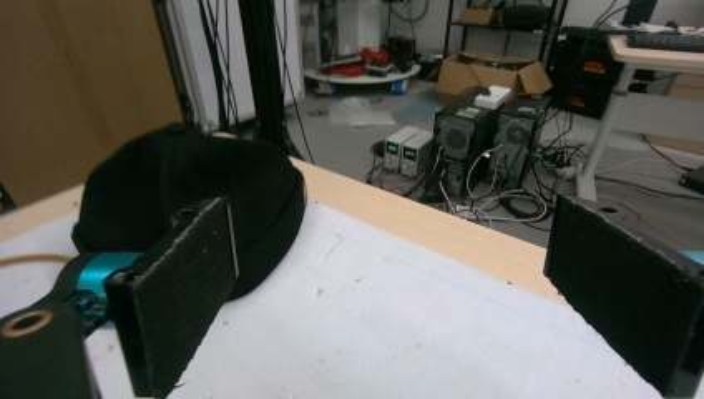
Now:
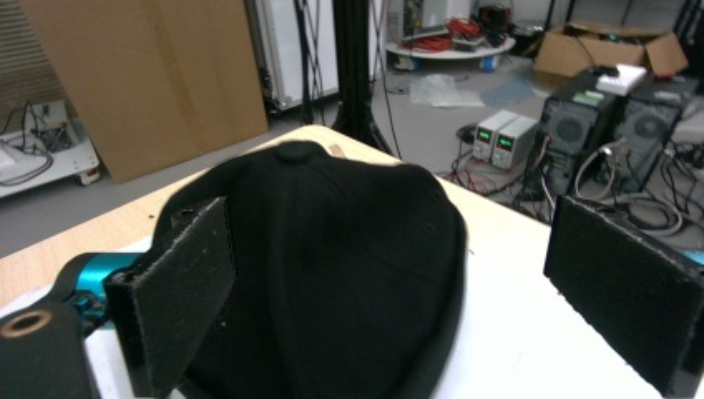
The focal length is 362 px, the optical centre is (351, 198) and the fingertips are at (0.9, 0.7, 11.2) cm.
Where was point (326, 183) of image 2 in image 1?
[197, 146]
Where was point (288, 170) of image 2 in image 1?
[171, 138]
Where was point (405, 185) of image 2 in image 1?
[258, 152]
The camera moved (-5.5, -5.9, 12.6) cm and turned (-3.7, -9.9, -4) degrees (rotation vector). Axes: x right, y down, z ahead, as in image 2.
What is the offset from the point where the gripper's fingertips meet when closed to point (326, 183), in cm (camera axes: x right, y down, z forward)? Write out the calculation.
In image 1: (197, 146)
Lens distortion: small
Corrected for the turn = (197, 146) rotated by (3.7, 9.9, 4) degrees = (270, 117)
Parallax in y = 117 - 183 = -66 px
Pixels from centre = 117 - 198 = -81 px
Depth = (focal length × move down - pixels from centre × move ahead) / parallax = (362 × (-5.9) - (-81) × 12.6) / (-66) = (-2135.8 - (-1020.6)) / (-66) = -1115.2 / (-66) = 16.9 cm
Right of the camera = (x - centre x) × depth / focal length = (326 - 351) × 16.9 / 362 = -1.2 cm
Down from the camera = (y - centre y) × depth / focal length = (183 - 198) × 16.9 / 362 = -0.7 cm
Offset = (right, down, depth) - fingertips = (-1.2, -0.7, 16.9) - (0.9, 0.7, 11.2) = (-2.1, -1.4, 5.7) cm
Would the fingertips close on that exact spot? no
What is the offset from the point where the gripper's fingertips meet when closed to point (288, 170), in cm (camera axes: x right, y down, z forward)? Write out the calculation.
In image 1: (171, 138)
Lens distortion: small
Corrected for the turn = (171, 138) rotated by (3.7, 9.9, 4) degrees = (247, 109)
Parallax in y = 109 - 170 = -61 px
Pixels from centre = 109 - 198 = -89 px
Depth = (focal length × move down - pixels from centre × move ahead) / parallax = (362 × (-5.9) - (-89) × 12.6) / (-61) = (-2135.8 - (-1121.4)) / (-61) = -1014.4 / (-61) = 16.6 cm
Right of the camera = (x - centre x) × depth / focal length = (288 - 351) × 16.6 / 362 = -2.9 cm
Down from the camera = (y - centre y) × depth / focal length = (170 - 198) × 16.6 / 362 = -1.3 cm
Offset = (right, down, depth) - fingertips = (-2.9, -1.3, 16.6) - (0.9, 0.7, 11.2) = (-3.8, -2.0, 5.4) cm
Would the fingertips close on that exact spot? no
